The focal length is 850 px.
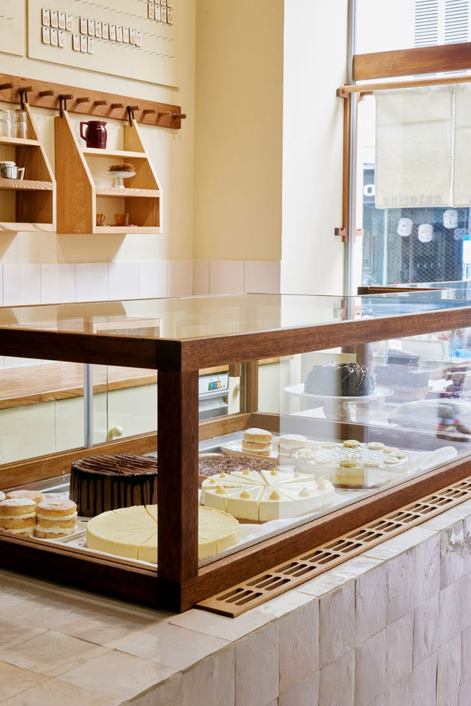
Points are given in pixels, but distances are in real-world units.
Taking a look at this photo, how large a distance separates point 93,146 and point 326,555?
3069mm

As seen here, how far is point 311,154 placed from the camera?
4848mm

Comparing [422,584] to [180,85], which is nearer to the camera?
[422,584]

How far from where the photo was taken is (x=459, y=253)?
482cm

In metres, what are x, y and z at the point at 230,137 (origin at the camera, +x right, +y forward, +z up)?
(-0.03, 4.83, 1.22)

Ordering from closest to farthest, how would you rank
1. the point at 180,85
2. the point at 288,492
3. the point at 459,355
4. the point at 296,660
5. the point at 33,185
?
the point at 296,660 < the point at 288,492 < the point at 459,355 < the point at 33,185 < the point at 180,85

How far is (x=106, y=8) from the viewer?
4.23 meters

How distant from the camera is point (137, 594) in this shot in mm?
1200

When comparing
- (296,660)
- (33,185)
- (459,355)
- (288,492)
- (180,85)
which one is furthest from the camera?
(180,85)

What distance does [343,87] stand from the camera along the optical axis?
4953 mm

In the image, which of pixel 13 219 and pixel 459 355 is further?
pixel 13 219

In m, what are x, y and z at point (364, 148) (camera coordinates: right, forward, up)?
(0.77, 5.05, 1.21)

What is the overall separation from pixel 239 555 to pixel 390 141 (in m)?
4.04

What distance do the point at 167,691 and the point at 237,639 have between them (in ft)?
0.43

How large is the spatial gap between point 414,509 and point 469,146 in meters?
3.49

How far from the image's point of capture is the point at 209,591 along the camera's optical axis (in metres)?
1.22

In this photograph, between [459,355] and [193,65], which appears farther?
[193,65]

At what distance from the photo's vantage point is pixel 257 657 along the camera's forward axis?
1120 millimetres

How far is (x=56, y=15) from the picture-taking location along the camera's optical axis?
3.96 m

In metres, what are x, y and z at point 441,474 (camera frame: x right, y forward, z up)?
(0.45, 1.85, -0.26)

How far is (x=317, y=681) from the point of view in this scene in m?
1.25

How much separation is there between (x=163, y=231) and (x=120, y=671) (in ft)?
12.9

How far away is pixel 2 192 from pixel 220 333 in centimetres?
284
